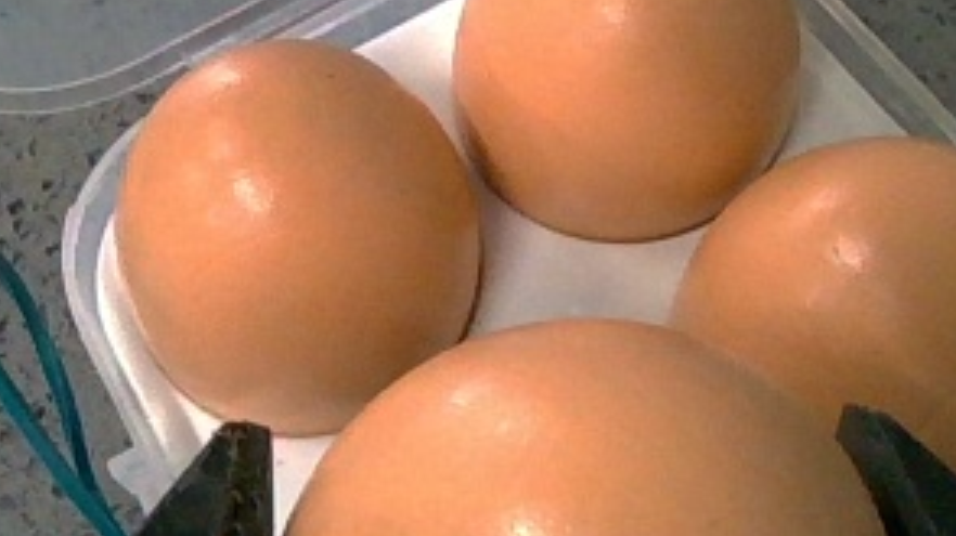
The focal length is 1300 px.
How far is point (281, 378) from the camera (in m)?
0.135
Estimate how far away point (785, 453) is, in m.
0.082
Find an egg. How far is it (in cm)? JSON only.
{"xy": [629, 24], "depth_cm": 13.8}
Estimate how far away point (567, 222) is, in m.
0.150
